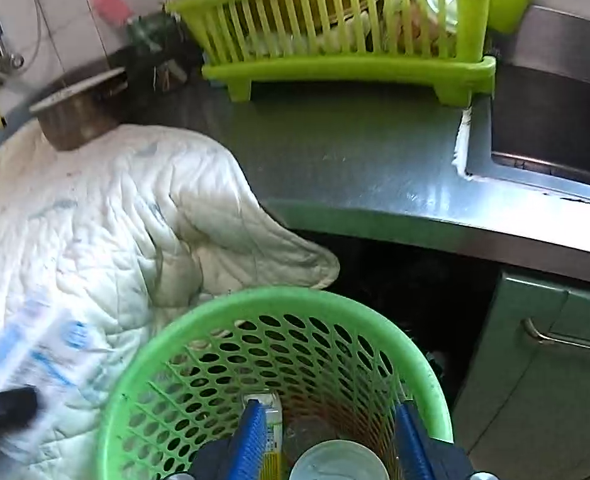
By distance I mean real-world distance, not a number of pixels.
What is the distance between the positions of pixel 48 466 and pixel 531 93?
71.1cm

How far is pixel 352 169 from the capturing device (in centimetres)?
35.1

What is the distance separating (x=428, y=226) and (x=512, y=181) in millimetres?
98

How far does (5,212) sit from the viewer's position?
0.487 metres

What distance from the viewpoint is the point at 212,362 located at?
1.166 ft

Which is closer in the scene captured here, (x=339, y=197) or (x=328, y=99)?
(x=339, y=197)

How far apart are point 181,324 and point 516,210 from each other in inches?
11.86

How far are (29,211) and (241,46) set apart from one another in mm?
357

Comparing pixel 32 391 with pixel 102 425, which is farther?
pixel 102 425

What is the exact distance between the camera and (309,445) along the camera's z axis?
0.343 metres

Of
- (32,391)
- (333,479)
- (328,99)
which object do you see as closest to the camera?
(32,391)

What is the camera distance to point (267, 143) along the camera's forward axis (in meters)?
0.419

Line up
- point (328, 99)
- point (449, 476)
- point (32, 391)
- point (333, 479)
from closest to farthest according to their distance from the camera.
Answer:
point (449, 476) → point (32, 391) → point (333, 479) → point (328, 99)

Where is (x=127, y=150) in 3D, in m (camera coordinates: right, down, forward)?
(-0.227, -0.128, 0.486)

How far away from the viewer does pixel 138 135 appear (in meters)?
0.529

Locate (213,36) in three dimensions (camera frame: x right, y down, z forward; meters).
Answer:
(-0.114, -0.283, 0.474)

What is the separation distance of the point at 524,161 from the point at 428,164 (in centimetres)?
10.6

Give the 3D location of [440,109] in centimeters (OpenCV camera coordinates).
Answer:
(16.9, -16.4, 42.7)

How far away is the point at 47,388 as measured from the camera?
6.31 inches

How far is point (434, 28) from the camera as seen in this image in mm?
367

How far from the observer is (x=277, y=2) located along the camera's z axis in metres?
0.409

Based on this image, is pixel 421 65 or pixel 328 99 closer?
pixel 421 65

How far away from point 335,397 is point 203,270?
204mm
